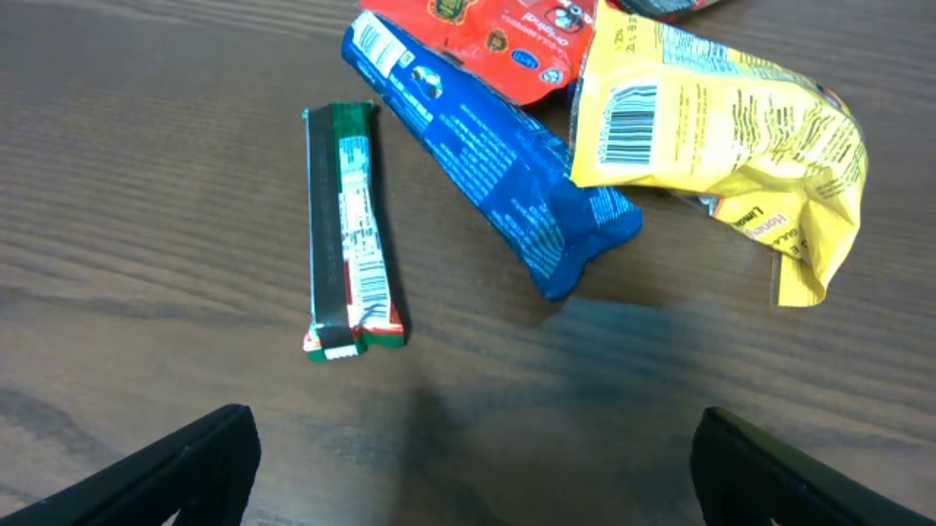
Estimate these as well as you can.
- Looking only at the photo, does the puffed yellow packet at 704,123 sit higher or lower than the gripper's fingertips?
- Higher.
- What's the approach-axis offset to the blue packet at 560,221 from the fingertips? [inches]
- Approximately 4.0 in.
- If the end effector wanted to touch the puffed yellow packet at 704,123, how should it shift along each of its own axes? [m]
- Right: 0.089 m / up: 0.042 m / forward: 0.113 m.
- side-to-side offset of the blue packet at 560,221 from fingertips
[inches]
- Right: 1.4 in.
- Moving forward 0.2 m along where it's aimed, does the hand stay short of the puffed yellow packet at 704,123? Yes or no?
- No.
